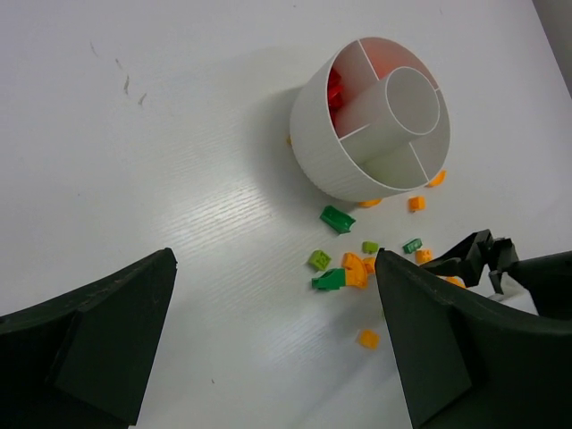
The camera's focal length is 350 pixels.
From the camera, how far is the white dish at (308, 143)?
32 cm or so.

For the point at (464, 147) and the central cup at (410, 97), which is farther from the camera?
The point at (464, 147) is further away.

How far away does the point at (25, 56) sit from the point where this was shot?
28 cm.

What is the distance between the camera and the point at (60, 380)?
8 cm, roughly.

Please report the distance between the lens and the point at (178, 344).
30 cm.

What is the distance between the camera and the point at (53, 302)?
That's 9 cm.

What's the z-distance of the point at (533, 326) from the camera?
The point at (533, 326) sits about 6 cm away.

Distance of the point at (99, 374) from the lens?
The depth is 9 cm.

